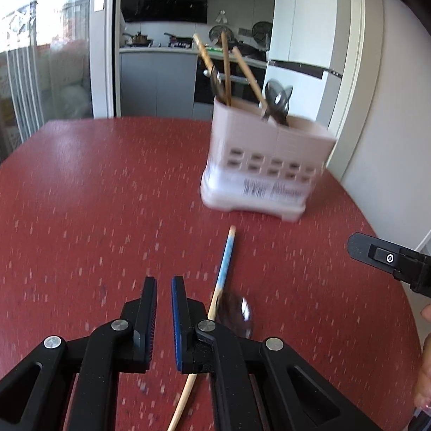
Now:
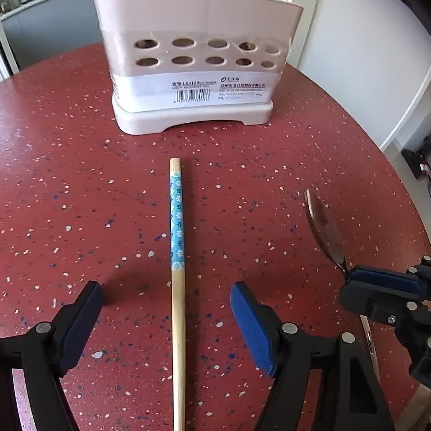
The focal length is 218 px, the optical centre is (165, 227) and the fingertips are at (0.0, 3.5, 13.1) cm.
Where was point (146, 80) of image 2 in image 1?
[229, 175]
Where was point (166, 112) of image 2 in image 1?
[235, 198]
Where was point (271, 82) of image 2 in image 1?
[306, 192]
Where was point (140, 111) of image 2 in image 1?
[219, 193]
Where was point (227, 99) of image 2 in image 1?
[274, 199]
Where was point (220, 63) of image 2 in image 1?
[275, 174]
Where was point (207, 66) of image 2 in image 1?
[267, 176]
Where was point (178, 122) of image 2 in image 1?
[240, 207]
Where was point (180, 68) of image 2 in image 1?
[251, 174]
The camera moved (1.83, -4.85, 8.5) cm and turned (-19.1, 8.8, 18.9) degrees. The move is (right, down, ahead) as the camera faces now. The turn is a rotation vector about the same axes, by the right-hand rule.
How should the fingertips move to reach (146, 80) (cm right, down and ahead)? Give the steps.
Same point in image 1: (229, 175)
Lens distortion: too large to triangulate
Depth: about 13.4 cm
Right of the camera: about -1.4 cm
Down from the camera: about -10.7 cm
Offset = (right, down, depth) - fingertips = (-1.4, -10.7, 13.4) - (0.0, 3.5, 13.1) = (-1.4, -14.2, 0.3) cm
Between the fingers? no
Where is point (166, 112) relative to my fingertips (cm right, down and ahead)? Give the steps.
Same point in image 1: (235, 198)
Lens distortion: too large to triangulate
Depth: about 16.3 cm
Right of the camera: about 0.1 cm
Down from the camera: about -9.5 cm
Offset = (right, down, depth) - fingertips = (0.1, -9.5, 16.3) - (0.0, 3.5, 13.1) = (0.1, -13.0, 3.2) cm
Between the fingers? no
